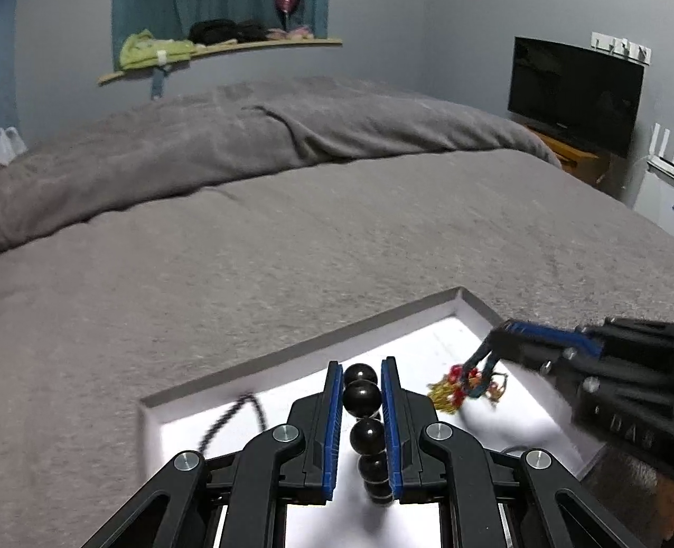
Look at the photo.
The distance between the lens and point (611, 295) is 297 mm.
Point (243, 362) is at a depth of 227 mm.
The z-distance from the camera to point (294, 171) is 618 mm.
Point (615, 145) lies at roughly 914 mm from the camera.
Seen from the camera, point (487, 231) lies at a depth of 422 mm.
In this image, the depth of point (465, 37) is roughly 1661 mm.
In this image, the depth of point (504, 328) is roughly 156 mm.
